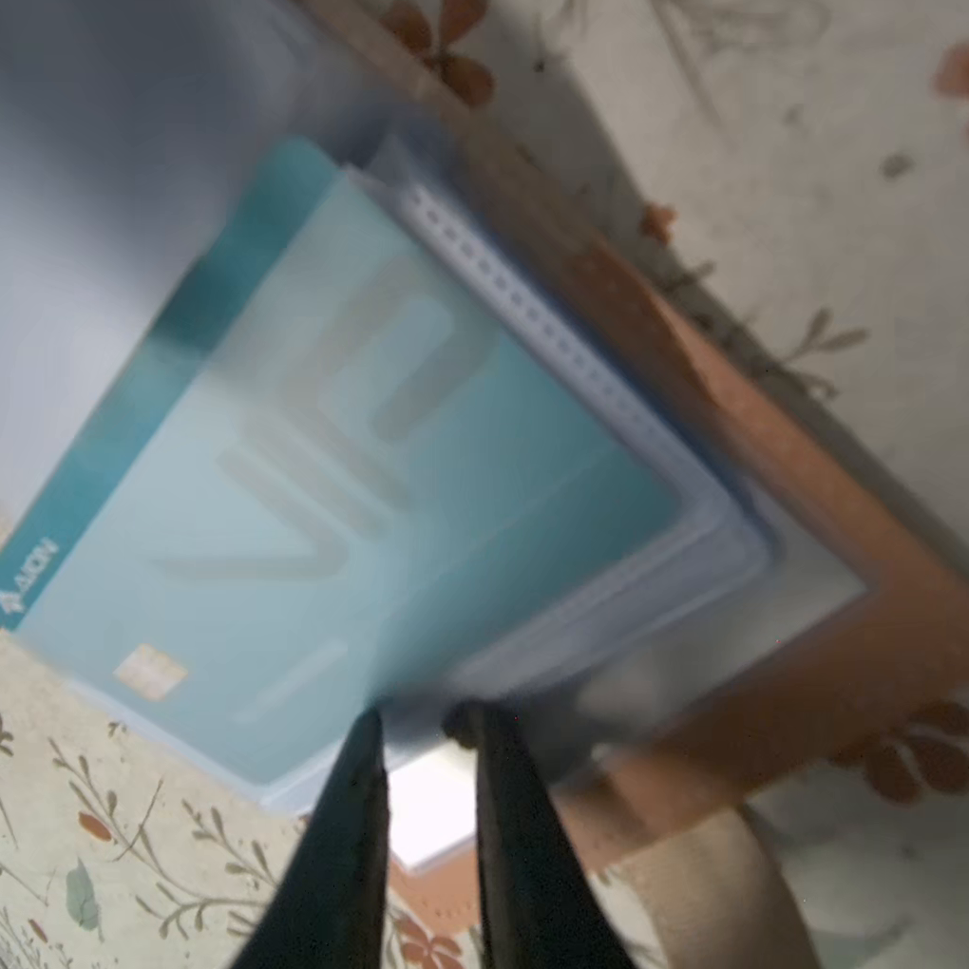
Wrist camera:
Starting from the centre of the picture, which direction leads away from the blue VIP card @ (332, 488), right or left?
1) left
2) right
2
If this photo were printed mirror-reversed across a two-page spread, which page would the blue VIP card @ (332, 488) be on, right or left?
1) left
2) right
2
